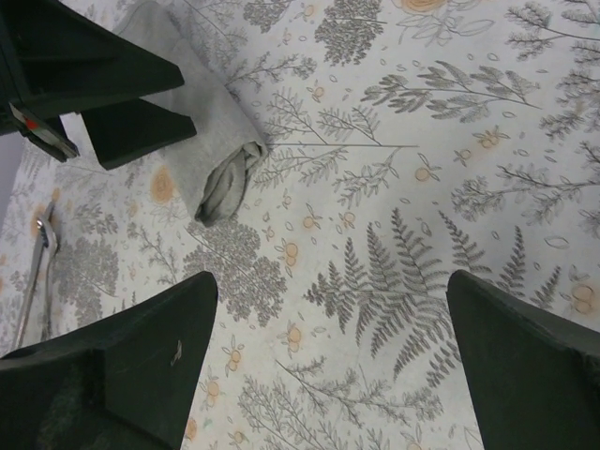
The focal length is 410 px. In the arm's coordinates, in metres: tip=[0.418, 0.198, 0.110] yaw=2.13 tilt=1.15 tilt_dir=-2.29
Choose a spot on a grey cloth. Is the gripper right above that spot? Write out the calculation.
Grey cloth: at (209, 161)
Spot straight below the gripper: (431, 288)
Error right in the picture ≈ -0.166 m
Error up in the picture ≈ 0.103 m
Picture right, in the arm's axes = (cos(yaw), sin(yaw)) = (cos(2.13), sin(2.13)) = (-0.531, 0.848)
Picture up, in the arm's axes = (-sin(yaw), cos(yaw)) = (-0.848, -0.531)
Move = error right × picture right + error up × picture up = -0.166 × (-0.531, 0.848) + 0.103 × (-0.848, -0.531) = (0.001, -0.195) m
New position = tip + move = (0.418, 0.198) + (0.001, -0.195) = (0.419, 0.003) m
Distance to move = √(0.001² + (-0.195)²) = 0.195 m
Lined up (within 0.02 m)? 0.195 ≥ 0.02, so no
